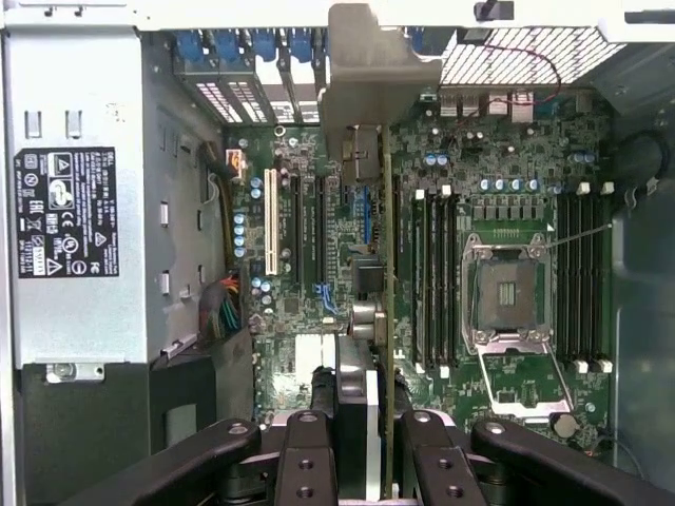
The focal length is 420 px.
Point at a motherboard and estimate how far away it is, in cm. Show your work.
Position in the image: (502, 190)
Opposite edges: (241, 273), (609, 270)
Size in the image = sqrt((609 - 241)^2 + (273 - 270)^2) = 368 px
True size: about 31.0 cm
Distance from the camera = focal length * true size / size in the image = 420 * 31.0 / 368 = 35.4 cm
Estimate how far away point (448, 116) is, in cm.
33.2
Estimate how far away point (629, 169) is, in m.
0.327
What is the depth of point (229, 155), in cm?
32.2
